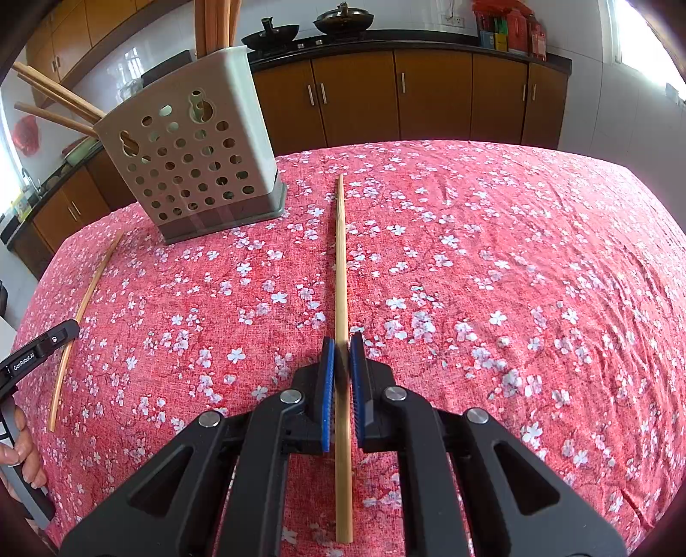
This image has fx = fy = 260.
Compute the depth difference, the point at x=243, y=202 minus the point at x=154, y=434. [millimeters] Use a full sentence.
The camera's distance to the point at x=243, y=202 is greater than its distance to the point at x=154, y=434 by 97 millimeters.
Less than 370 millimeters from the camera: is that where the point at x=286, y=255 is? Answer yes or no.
Yes
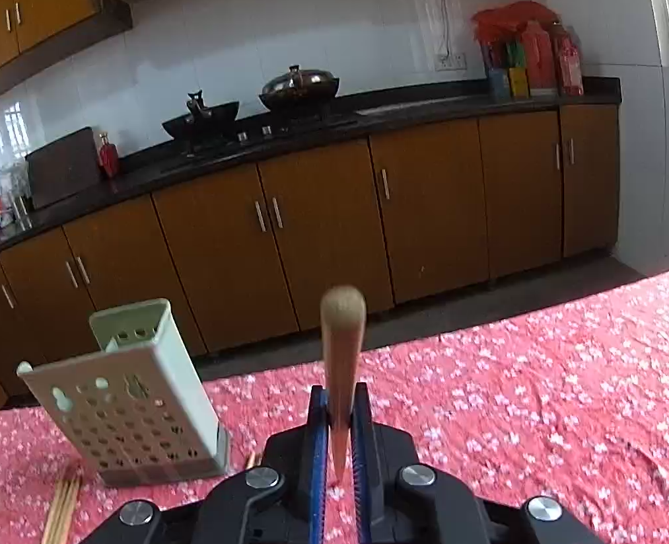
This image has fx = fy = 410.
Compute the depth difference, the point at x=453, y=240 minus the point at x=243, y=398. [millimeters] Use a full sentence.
The camera's distance to the point at x=453, y=240 is greater than its distance to the point at x=243, y=398 by 1130 millimeters.
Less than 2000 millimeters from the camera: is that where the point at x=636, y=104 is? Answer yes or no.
Yes
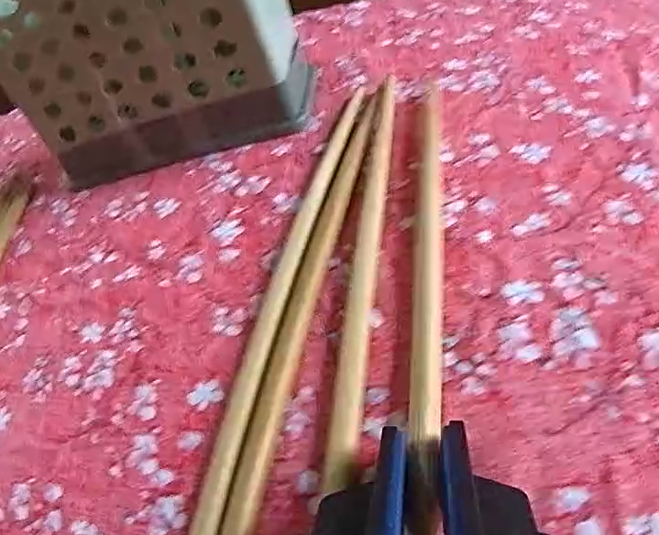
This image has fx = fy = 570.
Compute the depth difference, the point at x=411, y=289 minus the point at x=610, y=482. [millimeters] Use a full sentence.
The camera's distance to the point at x=411, y=289 is greater than its distance to the point at x=610, y=482 by 54 millimeters.
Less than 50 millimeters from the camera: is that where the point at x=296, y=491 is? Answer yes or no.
No
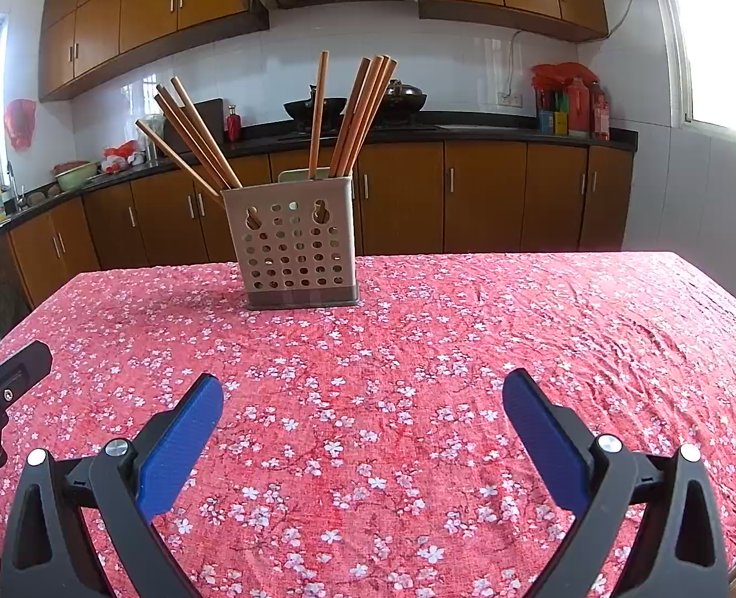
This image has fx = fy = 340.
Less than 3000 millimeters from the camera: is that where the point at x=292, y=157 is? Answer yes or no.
Yes
